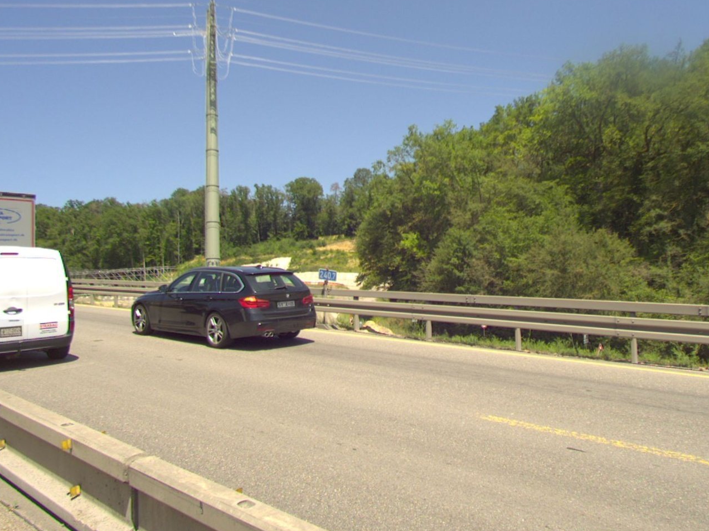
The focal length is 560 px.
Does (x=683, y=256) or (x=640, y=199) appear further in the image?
(x=640, y=199)

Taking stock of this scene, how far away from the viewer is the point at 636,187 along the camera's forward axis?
174 ft

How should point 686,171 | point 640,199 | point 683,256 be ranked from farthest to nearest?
point 640,199, point 683,256, point 686,171

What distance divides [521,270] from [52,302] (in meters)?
40.4

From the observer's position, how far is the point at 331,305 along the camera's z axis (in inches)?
359

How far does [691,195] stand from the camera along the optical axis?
45.0 meters

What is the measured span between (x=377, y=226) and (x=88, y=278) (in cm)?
6601

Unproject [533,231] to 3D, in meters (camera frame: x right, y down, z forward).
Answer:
(15.08, -2.79, 46.16)

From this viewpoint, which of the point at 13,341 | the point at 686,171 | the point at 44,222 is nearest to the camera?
the point at 13,341

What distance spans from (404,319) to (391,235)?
64.4m

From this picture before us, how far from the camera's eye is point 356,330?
9408mm

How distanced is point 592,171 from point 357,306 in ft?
189

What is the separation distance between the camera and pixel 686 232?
44.7 metres

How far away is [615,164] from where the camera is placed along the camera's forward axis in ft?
173

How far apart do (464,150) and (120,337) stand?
5214 centimetres

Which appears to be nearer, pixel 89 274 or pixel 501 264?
pixel 89 274

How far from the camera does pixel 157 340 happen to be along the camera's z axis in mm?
11348

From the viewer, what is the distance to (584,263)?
4003 centimetres

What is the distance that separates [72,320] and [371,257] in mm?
70040

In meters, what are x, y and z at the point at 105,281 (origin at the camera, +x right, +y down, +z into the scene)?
(-3.31, 0.21, 7.60)

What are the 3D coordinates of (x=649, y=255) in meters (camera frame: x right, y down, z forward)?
(28.80, -0.98, 52.91)

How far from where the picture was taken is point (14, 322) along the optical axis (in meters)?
6.75

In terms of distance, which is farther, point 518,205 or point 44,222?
point 518,205
